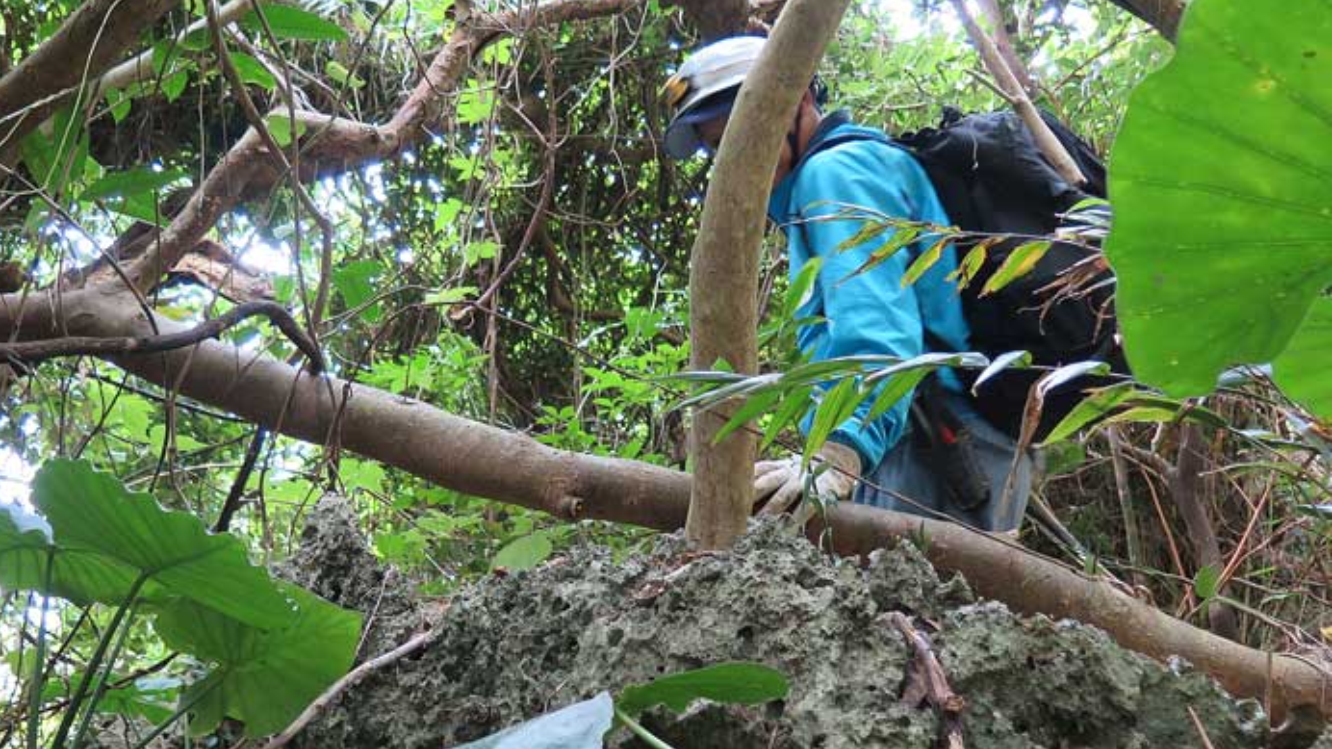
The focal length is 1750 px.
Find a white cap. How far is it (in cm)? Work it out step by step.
Pixel: (705, 89)
Edges: (665, 151), (743, 37)
Size in pixels = sqrt((743 - 665)**2 + (151 - 37)**2) = 138 px
True size ~ 23.3 cm
Depth = focal length * true size / size in pixels = 1750 * 23.3 / 138 = 295.5 cm
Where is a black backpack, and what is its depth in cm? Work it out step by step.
Pixel: (1019, 208)
Edges: (980, 116), (1061, 416)
Size in pixels = sqrt((1061 - 980)**2 + (416 - 116)**2) = 311 px
True size ~ 48.4 cm
Depth = focal length * true size / size in pixels = 1750 * 48.4 / 311 = 272.3 cm
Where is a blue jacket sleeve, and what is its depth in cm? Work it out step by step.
Pixel: (855, 291)
Edges: (851, 145), (870, 468)
Size in pixels = sqrt((870 - 851)**2 + (468 - 145)**2) = 324 px
True size ~ 48.5 cm
Depth = focal length * true size / size in pixels = 1750 * 48.5 / 324 = 262.0 cm
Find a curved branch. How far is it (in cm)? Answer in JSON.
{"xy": [358, 135], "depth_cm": 318.2}
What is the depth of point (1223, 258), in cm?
149.9
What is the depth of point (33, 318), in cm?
269.5
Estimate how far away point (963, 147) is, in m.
2.761
